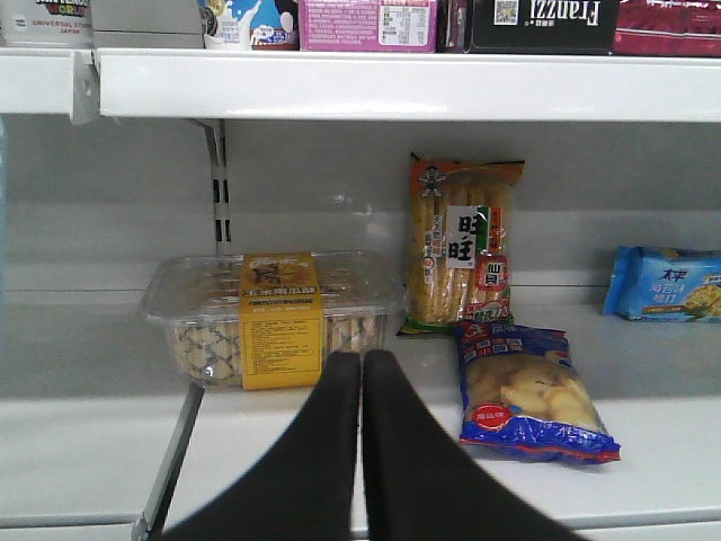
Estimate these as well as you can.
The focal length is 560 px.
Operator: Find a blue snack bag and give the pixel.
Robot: x=531, y=389
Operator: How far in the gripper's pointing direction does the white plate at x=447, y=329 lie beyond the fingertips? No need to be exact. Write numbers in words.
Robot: White plate not visible.
